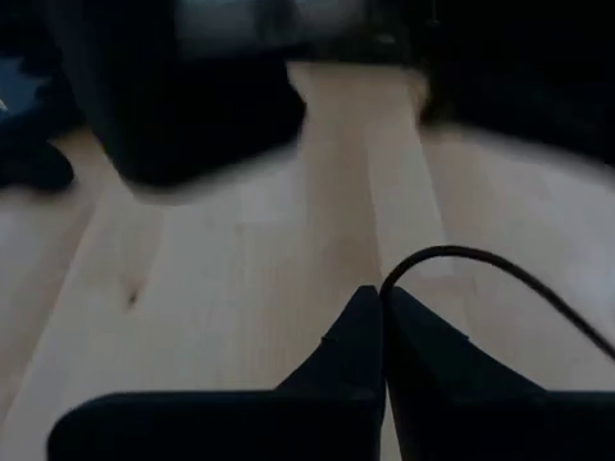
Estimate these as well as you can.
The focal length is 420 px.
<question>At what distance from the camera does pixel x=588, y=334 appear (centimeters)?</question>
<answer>21 cm</answer>
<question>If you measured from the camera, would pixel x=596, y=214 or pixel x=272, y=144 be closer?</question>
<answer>pixel x=272, y=144</answer>
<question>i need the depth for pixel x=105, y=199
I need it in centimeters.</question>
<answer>27 cm</answer>
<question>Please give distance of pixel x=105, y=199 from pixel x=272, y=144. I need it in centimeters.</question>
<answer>22 cm</answer>
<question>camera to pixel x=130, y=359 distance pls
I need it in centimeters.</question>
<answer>20 cm</answer>
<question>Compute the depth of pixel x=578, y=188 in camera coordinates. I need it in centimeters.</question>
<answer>28 cm</answer>
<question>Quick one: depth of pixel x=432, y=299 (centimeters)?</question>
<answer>23 cm</answer>
